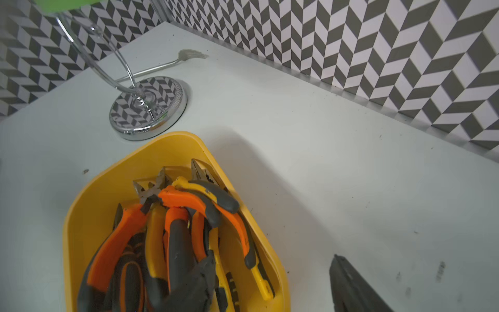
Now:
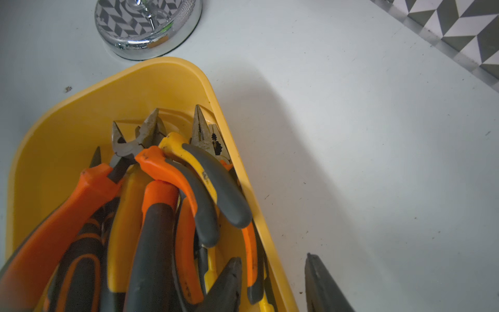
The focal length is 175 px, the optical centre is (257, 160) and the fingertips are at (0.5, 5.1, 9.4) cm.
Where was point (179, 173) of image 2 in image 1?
[190, 193]
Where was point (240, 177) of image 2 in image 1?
[230, 190]
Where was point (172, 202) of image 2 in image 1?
[185, 218]
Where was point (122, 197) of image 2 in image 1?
[148, 226]
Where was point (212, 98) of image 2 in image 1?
[206, 150]
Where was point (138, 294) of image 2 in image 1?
[177, 260]
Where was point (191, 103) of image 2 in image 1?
[188, 158]
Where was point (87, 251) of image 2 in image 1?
[130, 260]
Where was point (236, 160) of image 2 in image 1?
[226, 182]
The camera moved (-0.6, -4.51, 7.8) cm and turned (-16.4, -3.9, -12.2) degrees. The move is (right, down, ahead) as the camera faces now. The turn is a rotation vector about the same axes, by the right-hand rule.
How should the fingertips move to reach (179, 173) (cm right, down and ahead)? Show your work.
In image 1: (190, 193)
Lens distortion: small
With the camera's turn undone = (190, 193) rotated by (16.4, 3.9, 12.2) degrees = (203, 129)
Disparity in y = 129 - 173 = -44 px
Pixels from centre = 129 - 160 = -31 px
Depth = (focal length * move down - pixels from centre * move ahead) / disparity = (175 * (-4.51) - (-31) * 7.8) / (-44) = (-789.25 - (-241.8)) / (-44) = -547.45 / (-44) = 12.4 cm
Right of the camera = (x - centre x) * depth / focal length = (179 - 257) * 12.4 / 175 = -5.5 cm
Down from the camera = (y - centre y) * depth / focal length = (173 - 160) * 12.4 / 175 = 0.9 cm
Offset = (right, down, depth) - fingertips = (-5.5, 0.9, 12.4) - (0.5, 5.1, 9.4) = (-6.0, -4.2, 3.0) cm
Would closing now pinch that exact spot? no
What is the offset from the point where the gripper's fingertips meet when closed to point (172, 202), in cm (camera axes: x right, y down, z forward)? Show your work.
In image 1: (185, 218)
Lens distortion: small
With the camera's turn undone = (185, 218) rotated by (16.4, 3.9, 12.2) degrees = (196, 151)
Disparity in y = 151 - 202 = -51 px
Pixels from centre = 151 - 160 = -9 px
Depth = (focal length * move down - pixels from centre * move ahead) / disparity = (175 * (-4.51) - (-9) * 7.8) / (-51) = (-789.25 - (-70.2)) / (-51) = -719.05 / (-51) = 14.1 cm
Right of the camera: about -6.9 cm
Down from the camera: about 3.1 cm
Offset = (right, down, depth) - fingertips = (-6.9, 3.1, 14.1) - (0.5, 5.1, 9.4) = (-7.4, -2.0, 4.7) cm
Would closing now pinch that exact spot? no
